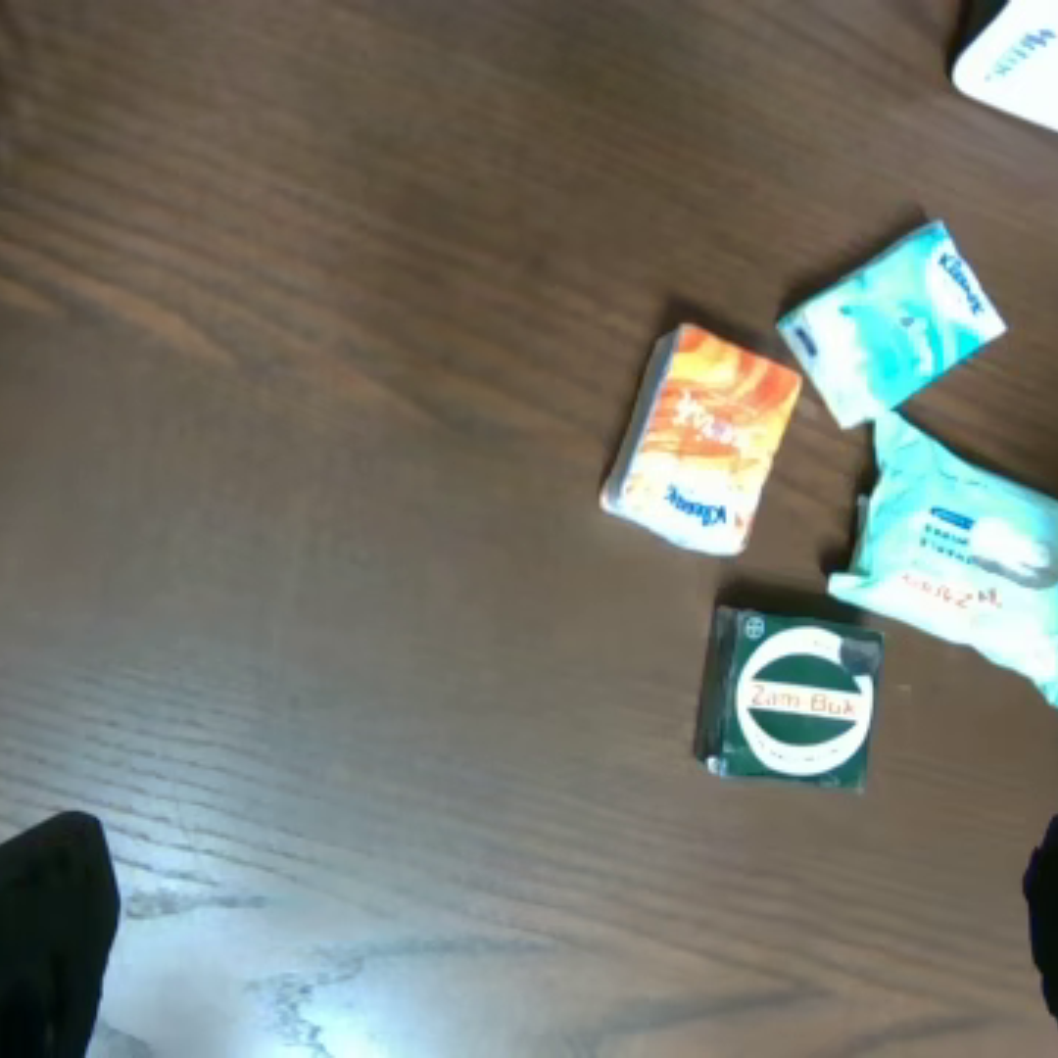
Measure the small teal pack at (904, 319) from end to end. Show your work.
Actual size ≈ 7.6 cm
Edge pixels: (813, 379), (973, 275)
Apparent size = √((973 − 813)² + (379 − 275)²) = 191 px
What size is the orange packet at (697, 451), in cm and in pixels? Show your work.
Actual size ≈ 7.5 cm
Edge pixels: (667, 535), (737, 344)
Apparent size = √((737 − 667)² + (535 − 344)²) = 203 px
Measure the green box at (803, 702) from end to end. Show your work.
Actual size ≈ 6.6 cm
Edge pixels: (702, 689), (874, 711)
Apparent size = √((874 − 702)² + (711 − 689)²) = 173 px
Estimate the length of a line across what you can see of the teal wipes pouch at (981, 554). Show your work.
Actual size ≈ 6.8 cm
Edge pixels: (942, 636), (1016, 482)
Apparent size = √((1016 − 942)² + (636 − 482)²) = 171 px
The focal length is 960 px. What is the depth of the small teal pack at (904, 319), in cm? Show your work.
Depth = focal length × actual size ÷ apparent size = 960 × 7.6 ÷ 191 = 38.2 cm
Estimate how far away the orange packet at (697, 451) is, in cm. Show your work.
Depth = focal length × actual size ÷ apparent size = 960 × 7.5 ÷ 203 = 35.5 cm
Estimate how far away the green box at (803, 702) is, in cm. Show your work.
Depth = focal length × actual size ÷ apparent size = 960 × 6.6 ÷ 173 = 36.6 cm
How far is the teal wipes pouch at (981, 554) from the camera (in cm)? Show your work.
Depth = focal length × actual size ÷ apparent size = 960 × 6.8 ÷ 171 = 38.2 cm
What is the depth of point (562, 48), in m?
0.372
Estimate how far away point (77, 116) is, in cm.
33.2
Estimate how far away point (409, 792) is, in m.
0.352
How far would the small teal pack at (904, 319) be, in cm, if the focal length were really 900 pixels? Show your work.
Depth = focal length × actual size ÷ apparent size = 900 × 7.6 ÷ 191 = 35.8 cm
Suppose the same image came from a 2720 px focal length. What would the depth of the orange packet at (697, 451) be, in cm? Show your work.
Depth = focal length × actual size ÷ apparent size = 2720 × 7.5 ÷ 203 = 100.5 cm
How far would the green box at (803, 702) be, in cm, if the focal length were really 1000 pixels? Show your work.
Depth = focal length × actual size ÷ apparent size = 1000 × 6.6 ÷ 173 = 38.2 cm
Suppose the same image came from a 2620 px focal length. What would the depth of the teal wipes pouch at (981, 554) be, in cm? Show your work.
Depth = focal length × actual size ÷ apparent size = 2620 × 6.8 ÷ 171 = 104.2 cm
